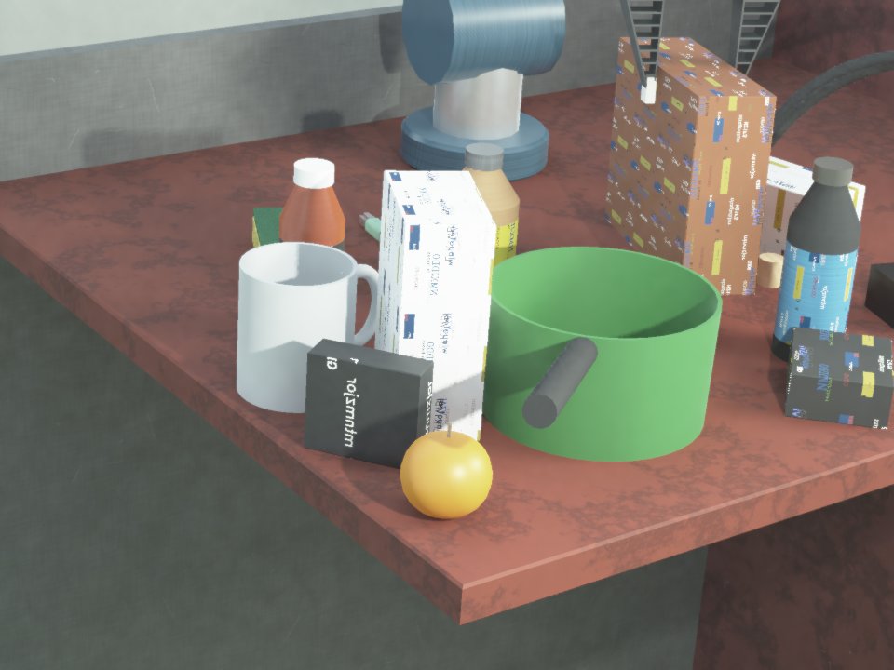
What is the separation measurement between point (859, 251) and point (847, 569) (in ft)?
2.324

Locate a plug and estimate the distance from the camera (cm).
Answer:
[371,225], 184.0 cm

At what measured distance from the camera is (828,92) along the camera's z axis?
1.917 meters

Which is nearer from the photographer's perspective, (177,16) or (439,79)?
(439,79)

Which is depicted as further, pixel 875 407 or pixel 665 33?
pixel 665 33

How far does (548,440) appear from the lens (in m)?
1.484

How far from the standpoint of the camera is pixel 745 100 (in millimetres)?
1589

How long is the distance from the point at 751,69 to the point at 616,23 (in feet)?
0.651

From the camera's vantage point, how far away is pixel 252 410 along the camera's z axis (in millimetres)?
1520

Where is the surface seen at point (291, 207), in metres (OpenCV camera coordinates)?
(-0.117, -0.096, 1.589)

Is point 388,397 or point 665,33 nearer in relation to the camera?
point 388,397

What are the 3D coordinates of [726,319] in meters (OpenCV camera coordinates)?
(0.229, -0.013, 1.725)

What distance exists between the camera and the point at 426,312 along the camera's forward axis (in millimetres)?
1449

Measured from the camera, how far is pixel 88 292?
1696 mm

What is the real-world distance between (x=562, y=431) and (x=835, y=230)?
0.951 ft

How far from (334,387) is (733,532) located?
291 mm

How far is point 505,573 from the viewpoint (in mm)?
1335

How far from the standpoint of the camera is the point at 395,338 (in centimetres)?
147.1
